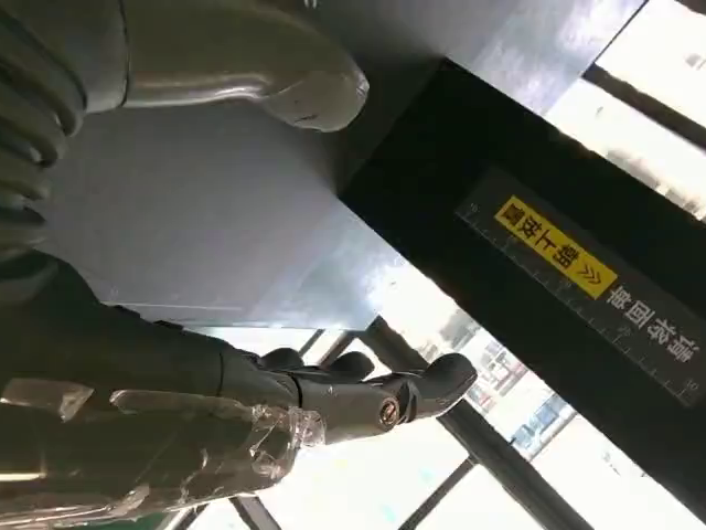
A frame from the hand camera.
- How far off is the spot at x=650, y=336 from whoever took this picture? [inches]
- I'd say 12.2 inches.
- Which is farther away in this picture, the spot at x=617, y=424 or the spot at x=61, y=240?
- Probably the spot at x=617, y=424.
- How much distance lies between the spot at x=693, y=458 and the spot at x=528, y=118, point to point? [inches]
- Best guess: 10.0 inches.
